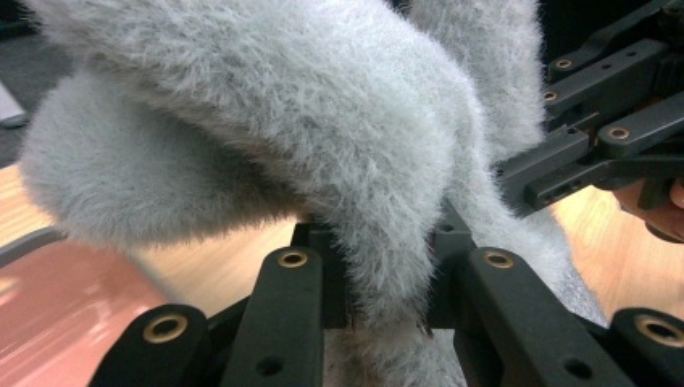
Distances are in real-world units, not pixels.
distance the point at [287, 89] to the point at [125, 153] = 4cm
viewer distance to the point at [2, 260] = 19cm
3D dist the furry fabric @ [323, 145] to the point at [2, 260] = 23cm
depth of the point at [308, 24] = 7cm
the furry fabric @ [323, 145] z distance from camera = 7cm
camera range to the point at [287, 89] = 7cm
the point at [397, 158]–the point at [425, 352] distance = 5cm
range the point at [308, 24] to the point at [334, 281] = 5cm
